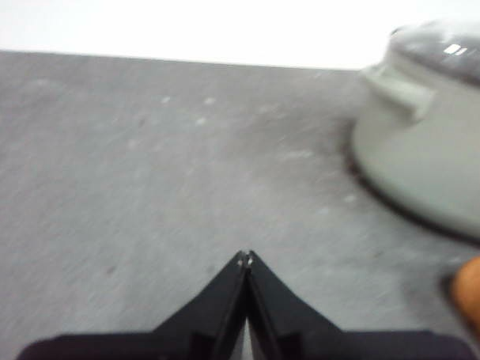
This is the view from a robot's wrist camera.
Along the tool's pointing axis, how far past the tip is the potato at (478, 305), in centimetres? 8.7 cm
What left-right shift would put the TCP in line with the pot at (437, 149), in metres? right: 0.157 m
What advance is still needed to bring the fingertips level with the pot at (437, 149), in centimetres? 17.3 cm
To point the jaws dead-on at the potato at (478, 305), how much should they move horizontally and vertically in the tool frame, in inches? right: 6.2 in; down: 3.4 in
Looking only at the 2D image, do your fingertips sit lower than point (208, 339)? no
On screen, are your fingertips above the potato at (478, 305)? yes
